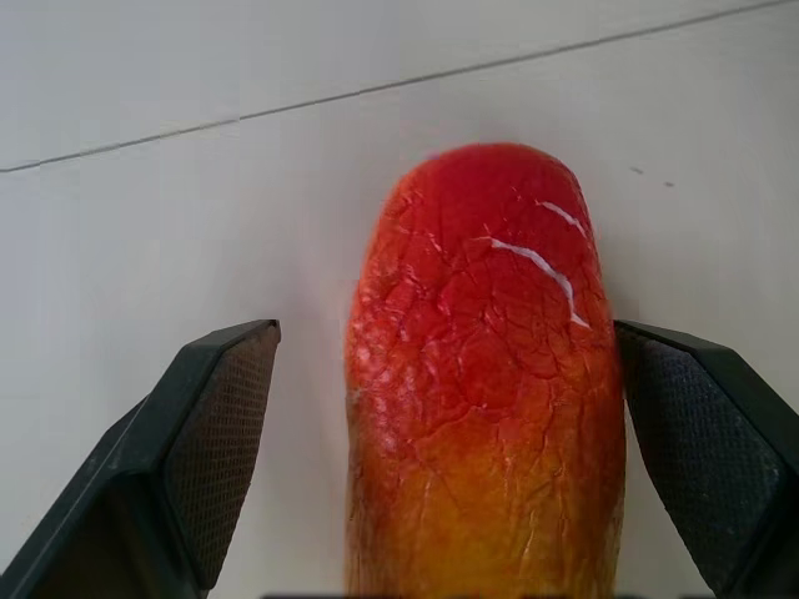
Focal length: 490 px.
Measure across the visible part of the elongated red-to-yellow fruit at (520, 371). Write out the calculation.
Real size ≈ 4.4 cm
Opposite edges: (345, 370), (619, 372)
Size in pixels = √((619 - 345)² + (372 - 370)²) = 274 px
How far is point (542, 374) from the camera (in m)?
0.072
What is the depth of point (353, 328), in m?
0.080
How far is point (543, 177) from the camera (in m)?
0.092
